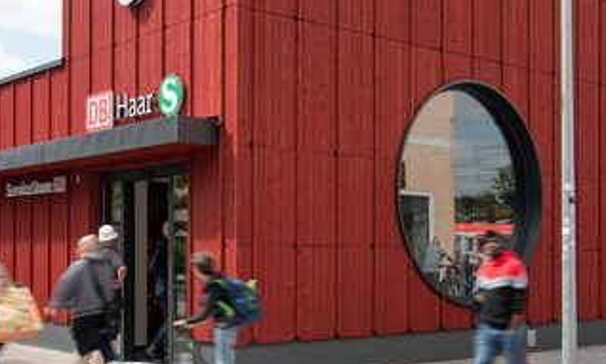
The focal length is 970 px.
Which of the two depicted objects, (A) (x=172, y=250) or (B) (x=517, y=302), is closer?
(B) (x=517, y=302)

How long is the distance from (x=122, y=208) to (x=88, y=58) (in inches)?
89.5

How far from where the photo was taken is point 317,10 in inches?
472

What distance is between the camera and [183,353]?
10628 millimetres

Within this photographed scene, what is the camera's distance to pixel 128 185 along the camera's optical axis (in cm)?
1364

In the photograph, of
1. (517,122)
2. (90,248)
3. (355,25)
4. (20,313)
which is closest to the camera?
(20,313)

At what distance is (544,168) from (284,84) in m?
5.33

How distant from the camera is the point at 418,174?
13340 millimetres

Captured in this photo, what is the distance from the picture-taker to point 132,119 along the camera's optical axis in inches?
510

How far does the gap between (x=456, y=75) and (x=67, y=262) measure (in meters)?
6.41

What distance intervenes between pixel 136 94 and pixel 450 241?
15.9 feet

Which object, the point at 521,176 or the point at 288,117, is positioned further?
the point at 521,176

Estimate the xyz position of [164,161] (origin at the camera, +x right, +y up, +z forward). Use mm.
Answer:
(-1770, 276, 12498)

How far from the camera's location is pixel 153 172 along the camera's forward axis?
12.9 metres

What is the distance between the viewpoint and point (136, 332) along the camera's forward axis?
13.6m

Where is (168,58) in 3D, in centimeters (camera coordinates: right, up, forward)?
(-171, 158, 1234)

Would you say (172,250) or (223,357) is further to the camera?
(172,250)

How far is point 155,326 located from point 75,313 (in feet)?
10.7

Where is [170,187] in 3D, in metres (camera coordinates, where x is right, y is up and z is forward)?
(-1.70, -0.07, 12.55)

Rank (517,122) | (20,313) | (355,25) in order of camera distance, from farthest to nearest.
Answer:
1. (517,122)
2. (355,25)
3. (20,313)

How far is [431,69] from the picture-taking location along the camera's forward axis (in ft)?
43.8

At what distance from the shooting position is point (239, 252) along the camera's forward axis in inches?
432

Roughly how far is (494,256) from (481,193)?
570 centimetres
